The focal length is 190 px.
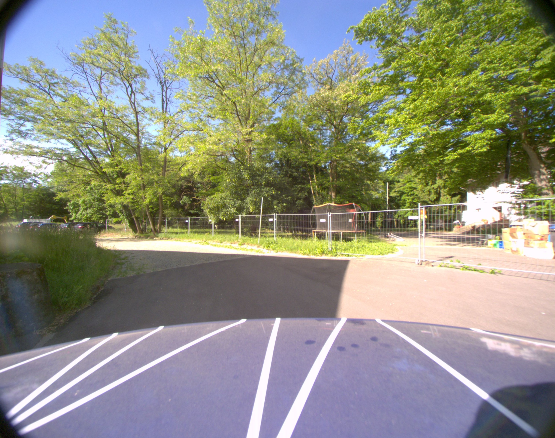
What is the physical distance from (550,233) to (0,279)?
16.1m

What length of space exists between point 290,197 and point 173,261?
364 inches

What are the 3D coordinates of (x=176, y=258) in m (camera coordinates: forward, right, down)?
(9.10, -4.77, 1.72)

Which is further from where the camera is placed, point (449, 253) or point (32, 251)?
point (449, 253)

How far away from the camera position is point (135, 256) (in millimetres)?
9705

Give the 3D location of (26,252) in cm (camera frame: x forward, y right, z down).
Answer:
(527, -681, 84)

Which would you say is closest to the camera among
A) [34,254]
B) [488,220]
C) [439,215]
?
[34,254]

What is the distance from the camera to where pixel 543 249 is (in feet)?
26.4

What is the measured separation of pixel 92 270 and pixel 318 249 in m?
8.14

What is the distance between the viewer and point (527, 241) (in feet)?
27.6

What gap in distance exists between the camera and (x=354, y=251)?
31.4 feet

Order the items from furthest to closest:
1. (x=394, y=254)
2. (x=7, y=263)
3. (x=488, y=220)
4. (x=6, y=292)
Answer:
(x=488, y=220)
(x=394, y=254)
(x=7, y=263)
(x=6, y=292)

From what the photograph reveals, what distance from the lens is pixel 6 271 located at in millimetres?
3176

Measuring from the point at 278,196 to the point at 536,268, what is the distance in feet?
42.4

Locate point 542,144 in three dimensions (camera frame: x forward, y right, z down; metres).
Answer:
(9.74, 13.19, -3.82)

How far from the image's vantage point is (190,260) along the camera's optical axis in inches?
336

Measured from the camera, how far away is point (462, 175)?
11059 mm

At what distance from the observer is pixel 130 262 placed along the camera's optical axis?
27.1 feet

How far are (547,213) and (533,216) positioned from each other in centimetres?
55

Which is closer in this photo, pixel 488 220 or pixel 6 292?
pixel 6 292

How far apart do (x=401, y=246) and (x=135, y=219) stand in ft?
81.0

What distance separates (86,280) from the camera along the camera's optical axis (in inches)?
188
